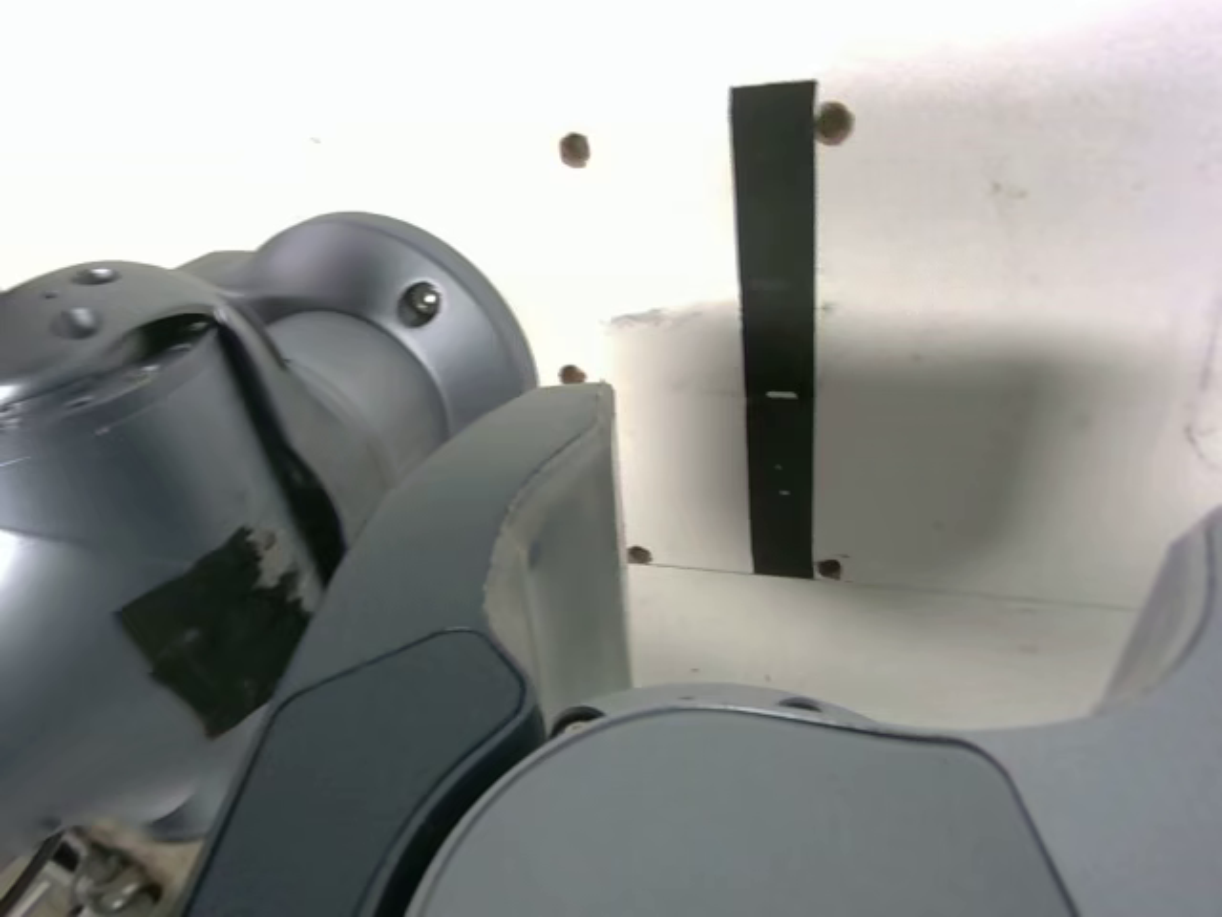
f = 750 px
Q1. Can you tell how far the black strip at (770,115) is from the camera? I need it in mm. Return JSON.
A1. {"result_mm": 176}

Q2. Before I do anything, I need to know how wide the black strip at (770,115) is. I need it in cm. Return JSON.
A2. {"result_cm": 1.9}

